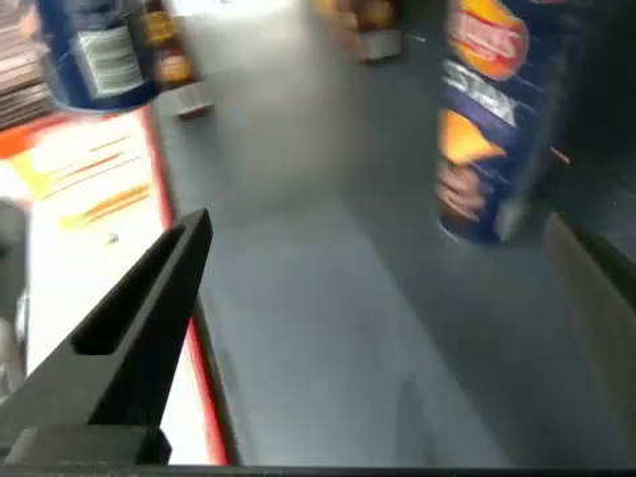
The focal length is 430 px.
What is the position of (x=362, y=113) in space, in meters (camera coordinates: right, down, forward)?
(0.048, -0.134, 0.457)

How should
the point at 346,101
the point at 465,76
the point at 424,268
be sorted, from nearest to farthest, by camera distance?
the point at 465,76 → the point at 424,268 → the point at 346,101

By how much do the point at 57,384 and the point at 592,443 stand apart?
28.7 centimetres

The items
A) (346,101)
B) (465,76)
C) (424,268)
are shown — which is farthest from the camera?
(346,101)

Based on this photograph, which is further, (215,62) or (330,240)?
(215,62)

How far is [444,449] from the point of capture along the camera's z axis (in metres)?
0.26

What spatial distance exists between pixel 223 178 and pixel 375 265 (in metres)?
0.18

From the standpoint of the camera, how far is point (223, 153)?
1.449ft

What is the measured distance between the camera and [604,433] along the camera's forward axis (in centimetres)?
24.7

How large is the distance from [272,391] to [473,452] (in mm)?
133

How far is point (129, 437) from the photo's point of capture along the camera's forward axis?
64 millimetres

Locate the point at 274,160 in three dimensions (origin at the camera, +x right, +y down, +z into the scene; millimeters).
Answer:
(-41, -76, 426)

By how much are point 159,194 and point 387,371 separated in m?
0.27

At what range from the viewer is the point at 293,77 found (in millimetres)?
514

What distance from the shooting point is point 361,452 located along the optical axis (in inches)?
10.32

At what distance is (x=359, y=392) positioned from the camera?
0.28 metres

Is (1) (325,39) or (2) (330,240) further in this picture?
(1) (325,39)

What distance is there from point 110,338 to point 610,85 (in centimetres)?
30.5

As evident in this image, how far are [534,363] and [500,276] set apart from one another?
6.8 centimetres

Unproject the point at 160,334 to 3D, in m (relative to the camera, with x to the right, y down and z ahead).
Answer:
(-0.032, 0.020, 0.091)

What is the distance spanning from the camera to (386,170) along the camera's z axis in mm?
400

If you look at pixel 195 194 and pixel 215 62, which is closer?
pixel 195 194

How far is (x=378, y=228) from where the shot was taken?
360 mm
